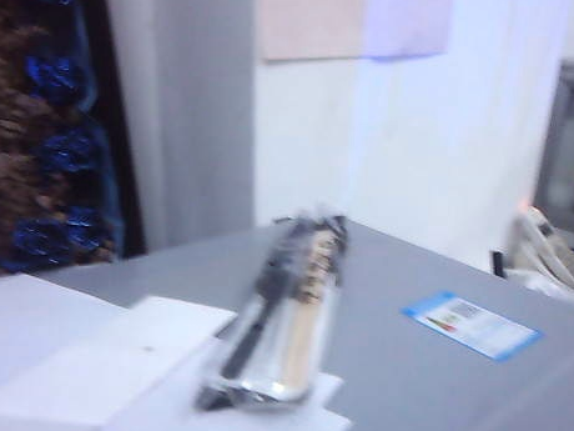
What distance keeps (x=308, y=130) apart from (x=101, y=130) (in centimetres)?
19.9

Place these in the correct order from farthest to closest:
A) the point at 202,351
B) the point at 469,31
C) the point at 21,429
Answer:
the point at 469,31 > the point at 202,351 > the point at 21,429

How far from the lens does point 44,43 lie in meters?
0.511

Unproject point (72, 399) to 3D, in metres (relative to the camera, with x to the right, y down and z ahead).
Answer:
(-0.086, 0.074, 0.235)

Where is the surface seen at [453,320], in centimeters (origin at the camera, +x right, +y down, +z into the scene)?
(9.3, 5.9, 30.8)

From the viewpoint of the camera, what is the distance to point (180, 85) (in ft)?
2.105

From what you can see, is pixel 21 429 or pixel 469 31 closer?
pixel 21 429

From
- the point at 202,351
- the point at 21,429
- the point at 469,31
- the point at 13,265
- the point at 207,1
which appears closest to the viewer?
the point at 21,429

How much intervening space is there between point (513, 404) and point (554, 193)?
996 millimetres

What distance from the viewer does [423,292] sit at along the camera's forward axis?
33.9 cm

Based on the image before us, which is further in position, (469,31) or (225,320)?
(469,31)

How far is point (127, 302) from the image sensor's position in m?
0.314

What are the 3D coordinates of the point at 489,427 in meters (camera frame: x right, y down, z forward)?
(0.084, 0.088, 0.225)

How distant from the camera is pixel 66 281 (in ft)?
1.113

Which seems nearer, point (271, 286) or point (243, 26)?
point (271, 286)

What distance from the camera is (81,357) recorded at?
263 mm

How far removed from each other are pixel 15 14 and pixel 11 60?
1.48 inches

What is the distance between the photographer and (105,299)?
0.319 m

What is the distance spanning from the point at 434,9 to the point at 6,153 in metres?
0.476

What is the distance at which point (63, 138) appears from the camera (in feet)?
1.664

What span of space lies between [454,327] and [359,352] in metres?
0.061

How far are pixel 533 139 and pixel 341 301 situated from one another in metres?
0.728

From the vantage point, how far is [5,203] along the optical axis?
1.563ft
